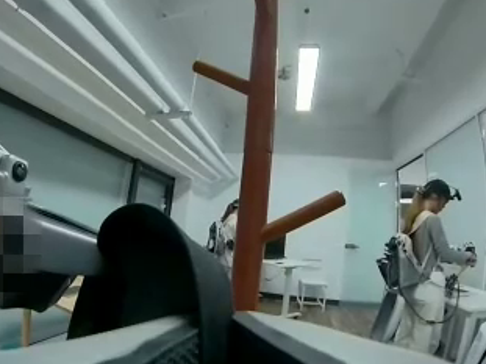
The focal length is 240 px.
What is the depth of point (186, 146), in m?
2.772
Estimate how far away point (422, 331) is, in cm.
117.9
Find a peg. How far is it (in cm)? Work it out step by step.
Location: (310, 214)
Opposite edges: (262, 237), (343, 196)
Size in pixels = sqrt((343 - 262)^2 + (237 - 196)^2) = 91 px
Real size: about 9.1 cm
Depth = focal length * real size / size in pixels = 240 * 9.1 / 91 = 24.0 cm
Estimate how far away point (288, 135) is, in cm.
428.6
